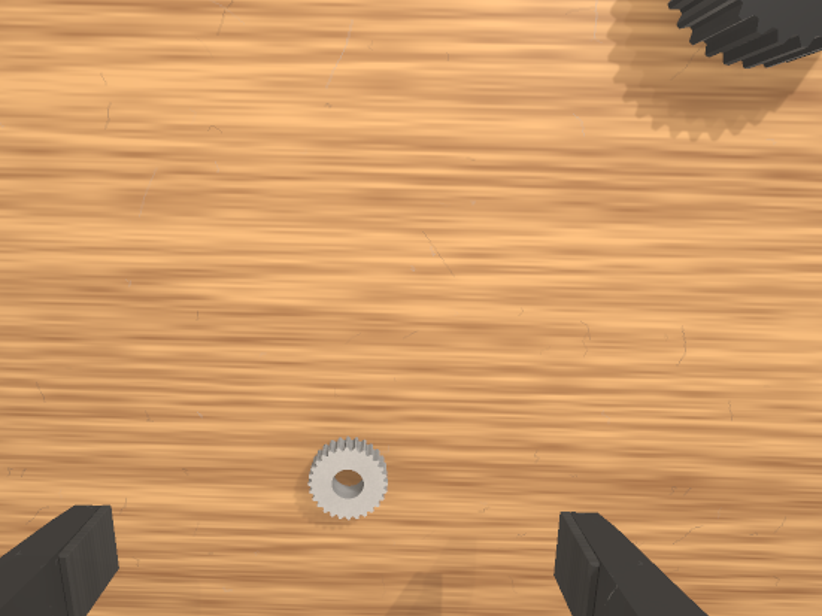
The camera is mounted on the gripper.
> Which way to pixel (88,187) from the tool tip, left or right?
That's left.
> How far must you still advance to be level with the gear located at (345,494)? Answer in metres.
Roughly 0.037 m.
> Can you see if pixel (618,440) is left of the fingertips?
no
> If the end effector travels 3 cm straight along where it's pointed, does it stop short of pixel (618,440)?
yes
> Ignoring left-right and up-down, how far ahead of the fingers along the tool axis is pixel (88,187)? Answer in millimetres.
44 mm in the pointing direction.
